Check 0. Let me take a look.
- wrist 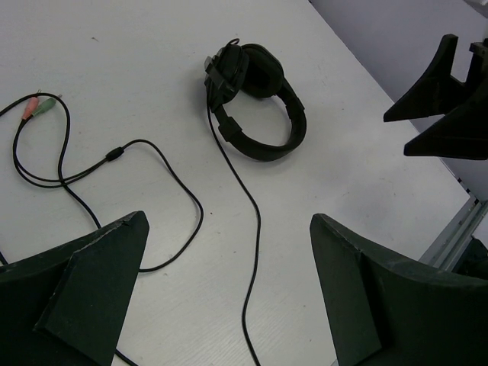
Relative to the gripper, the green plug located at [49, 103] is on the left.
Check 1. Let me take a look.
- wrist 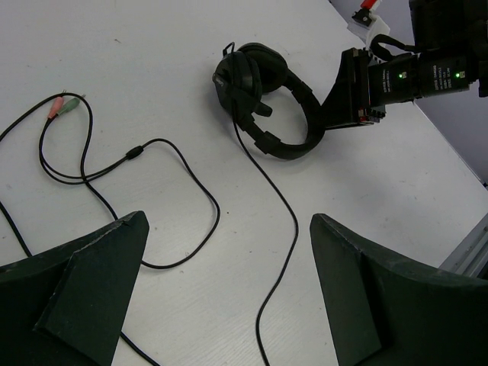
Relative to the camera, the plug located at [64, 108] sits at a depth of 14 in.
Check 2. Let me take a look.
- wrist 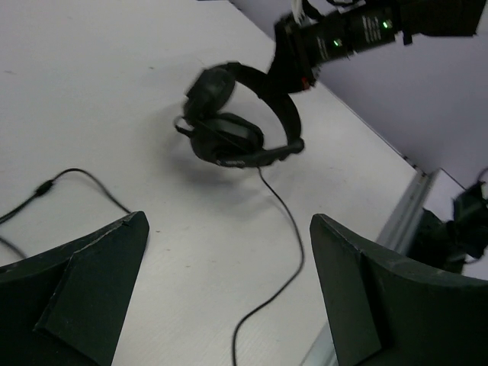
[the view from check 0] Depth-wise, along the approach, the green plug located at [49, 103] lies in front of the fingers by 8 in.
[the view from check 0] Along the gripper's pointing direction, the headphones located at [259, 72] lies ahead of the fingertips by 14 in.
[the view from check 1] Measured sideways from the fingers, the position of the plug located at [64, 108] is 8 in to the left.
